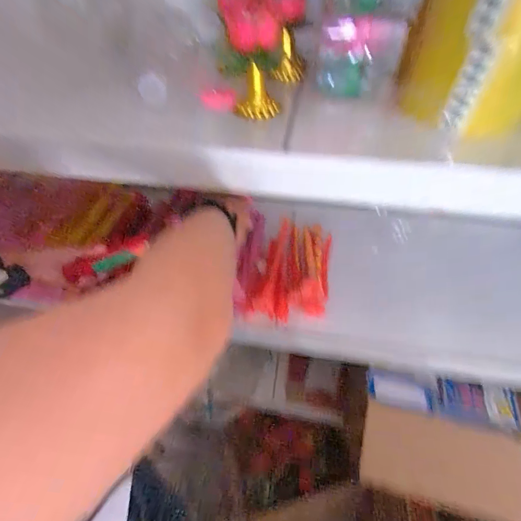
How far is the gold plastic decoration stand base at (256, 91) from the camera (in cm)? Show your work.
Endpoints: (253, 62), (253, 119)
Actual size ≈ 7.5 cm
Size in the image = 119 − 62 = 57 px
Focal length ≈ 310 px
Depth = focal length × actual size ÷ size in the image = 310 × 7.5 ÷ 57 = 40.8 cm
